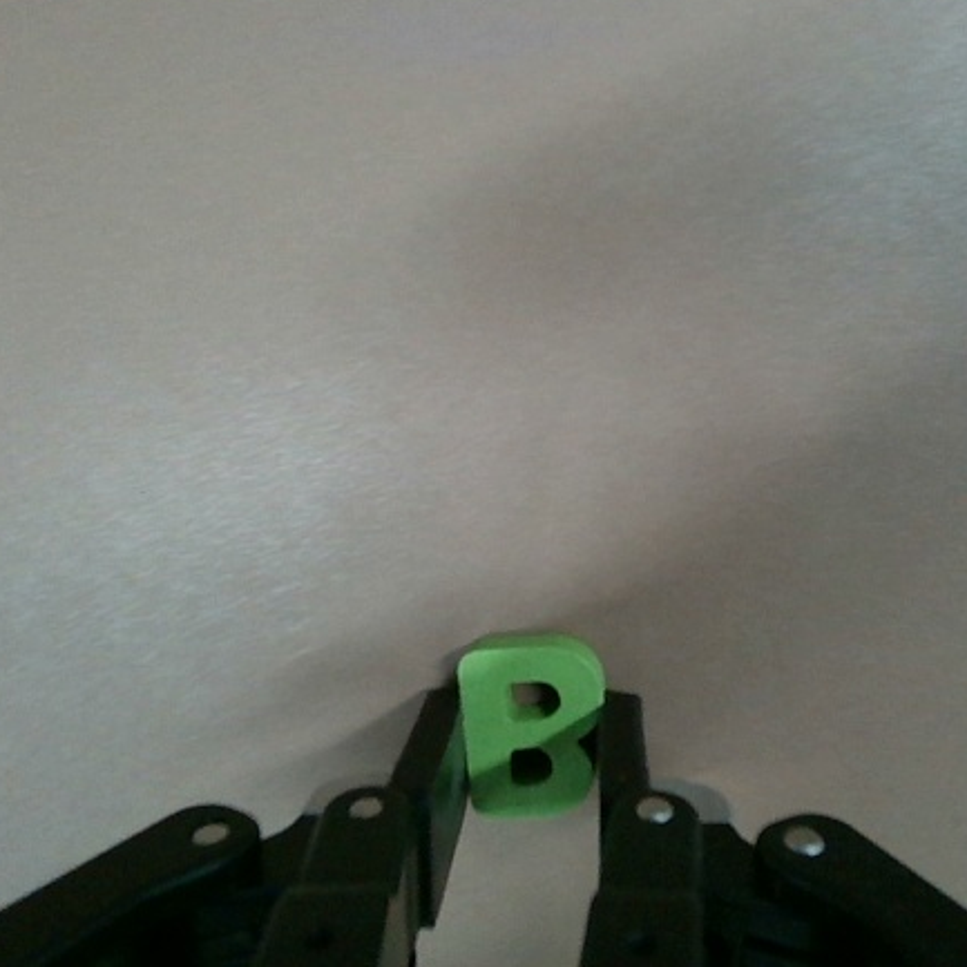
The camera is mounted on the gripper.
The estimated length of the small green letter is 31 mm.
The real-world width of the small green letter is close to 22 mm.
